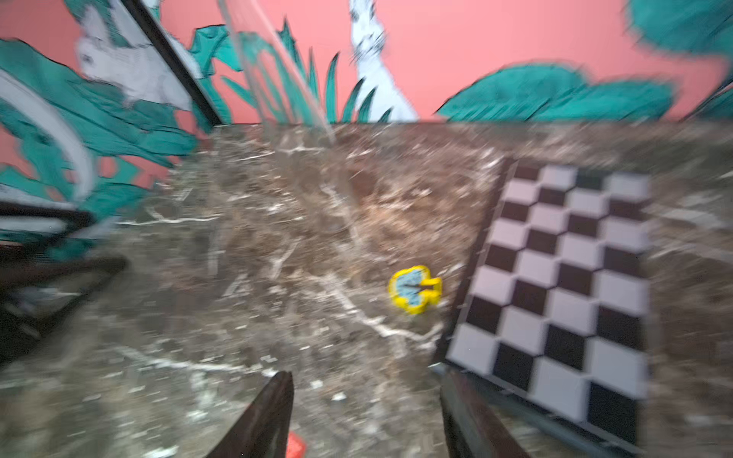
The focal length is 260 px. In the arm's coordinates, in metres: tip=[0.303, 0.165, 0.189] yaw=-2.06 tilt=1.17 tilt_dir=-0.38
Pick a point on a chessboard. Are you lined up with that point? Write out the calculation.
Chessboard: pixel (551, 306)
Going straight down, the gripper lands at: (413, 430)
Error right in the image ≈ 0.136 m
Error up in the image ≈ 0.083 m
Image right, in the arm's axes = (cos(yaw), sin(yaw)) = (cos(-2.06), sin(-2.06)) = (-0.470, -0.883)
Image up, in the arm's axes = (-sin(yaw), cos(yaw)) = (0.883, -0.470)
Move = error right * image right + error up * image up = 0.136 * (-0.470, -0.883) + 0.083 * (0.883, -0.470) = (0.009, -0.159) m
New position = tip + move = (0.303, 0.165) + (0.009, -0.159) = (0.312, 0.006) m
Length of the move = sqrt(0.009^2 + (-0.159)^2) = 0.159 m
Lined up (within 0.02 m)? 0.159 >= 0.02, so no
